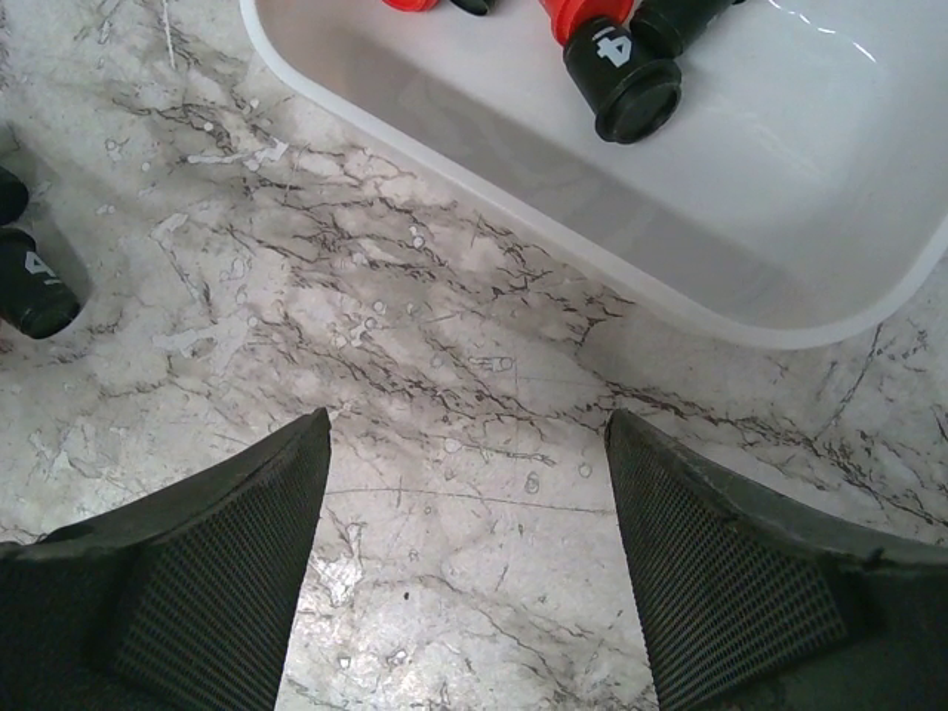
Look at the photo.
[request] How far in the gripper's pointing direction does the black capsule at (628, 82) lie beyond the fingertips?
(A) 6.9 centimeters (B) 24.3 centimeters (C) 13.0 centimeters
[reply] (C)
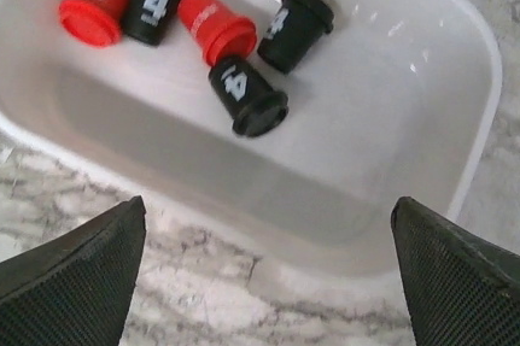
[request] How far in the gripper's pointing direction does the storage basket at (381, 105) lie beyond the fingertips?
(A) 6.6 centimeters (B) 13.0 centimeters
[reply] (B)
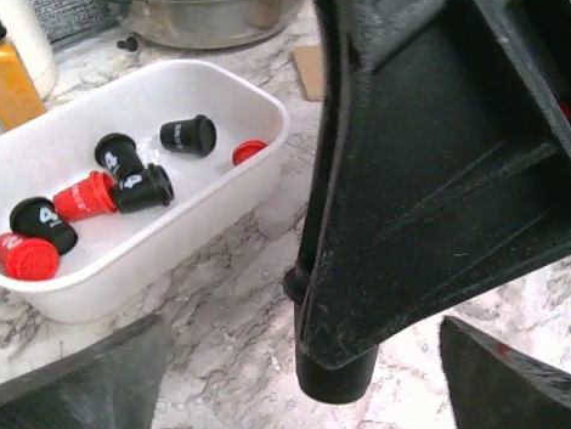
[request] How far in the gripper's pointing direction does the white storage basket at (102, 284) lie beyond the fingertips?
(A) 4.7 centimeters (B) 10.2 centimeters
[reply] (B)
